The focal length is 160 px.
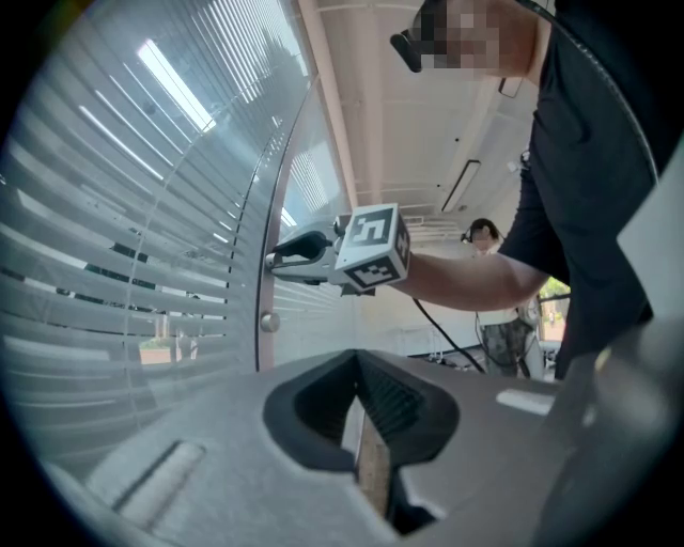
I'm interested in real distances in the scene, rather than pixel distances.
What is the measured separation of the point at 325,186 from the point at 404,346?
326.6cm

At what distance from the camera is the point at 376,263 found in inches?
6.15

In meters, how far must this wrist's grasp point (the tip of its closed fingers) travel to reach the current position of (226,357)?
0.172

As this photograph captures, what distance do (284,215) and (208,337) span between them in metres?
0.302

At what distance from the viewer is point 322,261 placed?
0.698 ft

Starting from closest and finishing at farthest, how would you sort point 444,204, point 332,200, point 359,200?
1. point 332,200
2. point 444,204
3. point 359,200

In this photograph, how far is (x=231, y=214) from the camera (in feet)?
0.628

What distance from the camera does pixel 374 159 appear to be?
88.80 inches

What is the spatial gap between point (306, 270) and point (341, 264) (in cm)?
6.7

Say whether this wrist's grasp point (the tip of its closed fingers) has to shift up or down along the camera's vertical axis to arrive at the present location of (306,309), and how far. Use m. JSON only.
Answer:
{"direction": "down", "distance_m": 0.053}

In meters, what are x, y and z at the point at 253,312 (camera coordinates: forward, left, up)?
(0.222, 0.140, -0.062)

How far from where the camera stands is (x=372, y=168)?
2.421 m

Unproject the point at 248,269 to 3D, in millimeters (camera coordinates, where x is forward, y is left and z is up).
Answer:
(222, 147, 3)

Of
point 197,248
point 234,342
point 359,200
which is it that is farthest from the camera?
point 359,200

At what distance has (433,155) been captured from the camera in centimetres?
207.2

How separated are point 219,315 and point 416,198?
3675mm

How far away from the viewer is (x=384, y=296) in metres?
3.393

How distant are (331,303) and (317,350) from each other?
0.808 ft

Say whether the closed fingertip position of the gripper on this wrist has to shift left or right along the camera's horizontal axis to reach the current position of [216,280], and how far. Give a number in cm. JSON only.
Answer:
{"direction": "left", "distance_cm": 16.5}

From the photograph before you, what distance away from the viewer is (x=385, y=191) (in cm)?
292.5

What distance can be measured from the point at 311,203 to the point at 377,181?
8.673 feet

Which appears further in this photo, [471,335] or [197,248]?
[471,335]

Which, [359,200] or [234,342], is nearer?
[234,342]

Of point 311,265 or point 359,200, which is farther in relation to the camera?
point 359,200

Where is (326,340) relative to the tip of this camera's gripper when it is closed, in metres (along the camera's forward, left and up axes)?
(0.471, 0.082, -0.206)

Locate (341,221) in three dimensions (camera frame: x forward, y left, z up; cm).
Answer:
(21.0, 0.6, 6.7)

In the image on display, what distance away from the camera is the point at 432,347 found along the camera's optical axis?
9.510 ft
